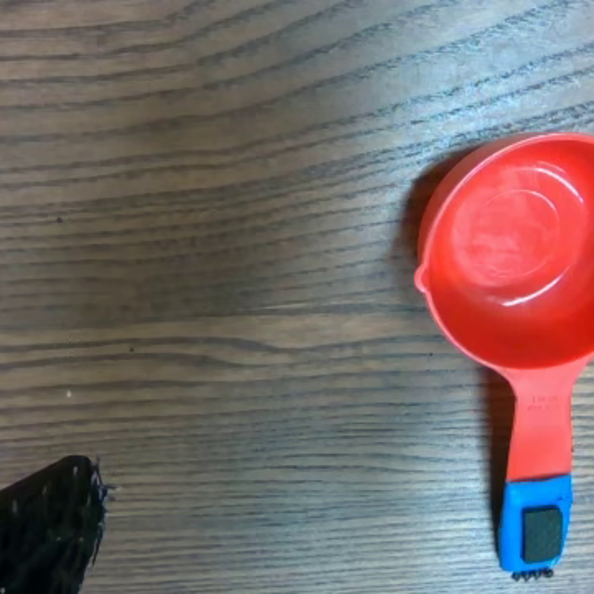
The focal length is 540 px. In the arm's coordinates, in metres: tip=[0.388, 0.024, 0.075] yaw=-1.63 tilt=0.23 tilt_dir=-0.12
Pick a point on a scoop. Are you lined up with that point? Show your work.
Scoop: pixel (550, 245)
Spot straight below the gripper: (357, 344)
Offset right in the picture ≈ 0.058 m
Offset up in the picture ≈ 0.034 m
Picture right, in the arm's axes = (cos(yaw), sin(yaw)) = (cos(-1.63), sin(-1.63)) = (-0.059, -0.998)
Picture up, in the arm's axes = (-sin(yaw), cos(yaw)) = (0.998, -0.059)
Move = offset right · picture right + offset up · picture up = 0.058 · (-0.059, -0.998) + 0.034 · (0.998, -0.059) = (0.031, -0.060) m
Target = tip + move = (0.388, 0.024) + (0.031, -0.060) = (0.419, -0.036) m
Distance to move = √(0.031² + (-0.060)²) = 0.068 m
Lined up (within 0.02 m)? 0.068 ≥ 0.02, so no
